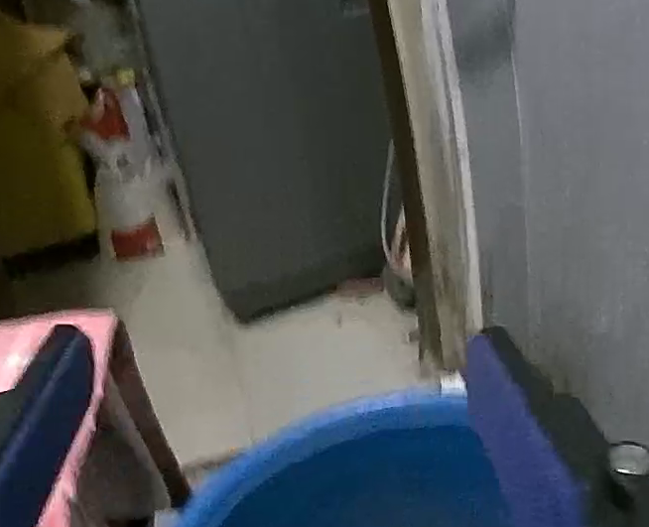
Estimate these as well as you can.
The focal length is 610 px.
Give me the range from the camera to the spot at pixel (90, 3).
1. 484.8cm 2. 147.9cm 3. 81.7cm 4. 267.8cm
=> 2.
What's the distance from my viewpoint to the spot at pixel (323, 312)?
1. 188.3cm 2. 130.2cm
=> 2.
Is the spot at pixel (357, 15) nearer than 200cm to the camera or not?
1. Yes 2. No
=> 1.
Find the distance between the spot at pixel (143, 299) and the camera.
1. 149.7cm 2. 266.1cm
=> 1.
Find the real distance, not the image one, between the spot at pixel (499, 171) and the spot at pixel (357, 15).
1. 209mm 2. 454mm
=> 2.
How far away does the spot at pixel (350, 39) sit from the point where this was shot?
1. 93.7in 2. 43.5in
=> 2.
